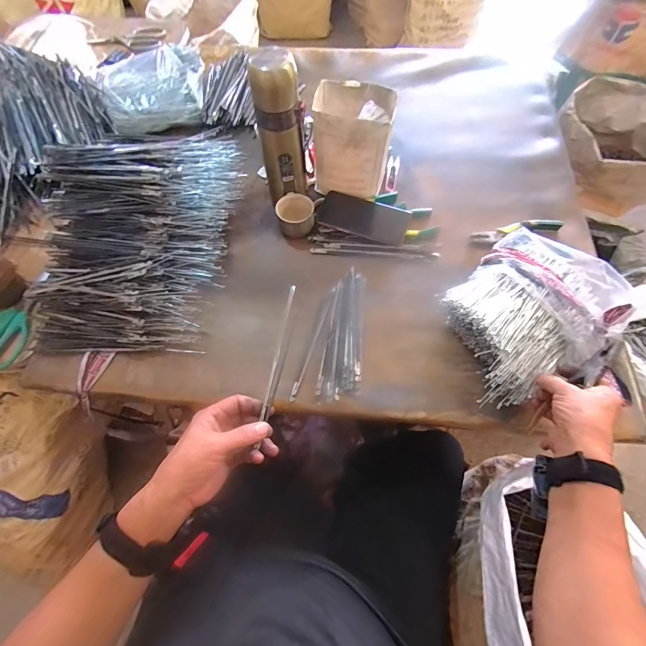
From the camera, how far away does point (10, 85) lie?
2.012 feet

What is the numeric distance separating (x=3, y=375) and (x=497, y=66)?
3.798 ft

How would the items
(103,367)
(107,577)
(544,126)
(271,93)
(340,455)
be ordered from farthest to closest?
(340,455) → (544,126) → (103,367) → (271,93) → (107,577)

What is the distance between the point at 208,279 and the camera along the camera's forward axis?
0.535 metres

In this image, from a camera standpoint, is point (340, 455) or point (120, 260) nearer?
point (120, 260)

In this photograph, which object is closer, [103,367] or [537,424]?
[537,424]

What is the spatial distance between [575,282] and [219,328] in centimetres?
51.7

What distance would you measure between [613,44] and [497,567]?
1.429m

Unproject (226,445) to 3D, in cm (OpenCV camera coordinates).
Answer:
(-9.6, 12.2, 33.4)

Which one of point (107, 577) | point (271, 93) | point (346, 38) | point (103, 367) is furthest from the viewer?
point (346, 38)

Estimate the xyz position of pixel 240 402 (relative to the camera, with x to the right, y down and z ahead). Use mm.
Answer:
(-92, 89, 376)

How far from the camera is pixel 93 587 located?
0.285 m

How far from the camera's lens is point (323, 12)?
1862 mm

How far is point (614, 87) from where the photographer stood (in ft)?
3.384

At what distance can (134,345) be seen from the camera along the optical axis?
19.04 inches

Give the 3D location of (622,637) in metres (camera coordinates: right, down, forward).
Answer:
(0.229, 0.241, 0.258)

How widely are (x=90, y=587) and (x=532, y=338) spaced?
536 mm

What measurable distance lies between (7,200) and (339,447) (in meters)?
0.890

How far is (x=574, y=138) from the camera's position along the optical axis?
0.969m

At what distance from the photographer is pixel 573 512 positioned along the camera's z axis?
317mm

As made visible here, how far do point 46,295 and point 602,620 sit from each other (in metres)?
0.708

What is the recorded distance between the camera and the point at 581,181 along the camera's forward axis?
96.9 centimetres

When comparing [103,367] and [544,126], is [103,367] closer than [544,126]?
Yes
